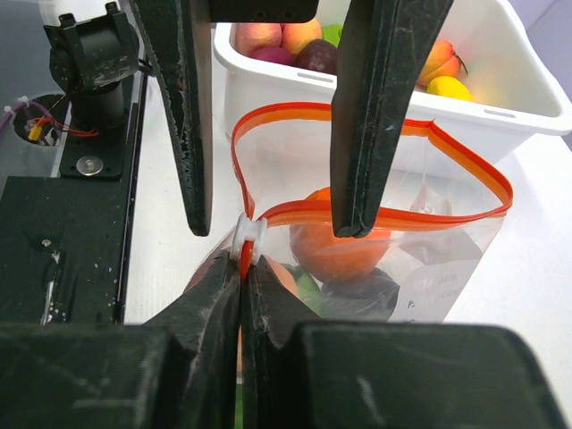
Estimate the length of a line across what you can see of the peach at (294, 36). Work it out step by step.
Actual span ≈ 6.7 cm
Opposite edges: (281, 46), (317, 21)
Span in pixels = sqrt((317 - 281)^2 + (46 - 21)^2) = 44 px
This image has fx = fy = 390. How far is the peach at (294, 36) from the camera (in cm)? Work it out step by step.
Depth = focal length * actual span / span in pixels = 390 * 6.7 / 44 = 59.4 cm
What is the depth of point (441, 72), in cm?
61.1
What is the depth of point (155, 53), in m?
0.09
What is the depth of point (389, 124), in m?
0.09
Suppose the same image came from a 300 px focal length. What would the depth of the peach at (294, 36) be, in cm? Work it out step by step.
Depth = focal length * actual span / span in pixels = 300 * 6.7 / 44 = 45.7 cm
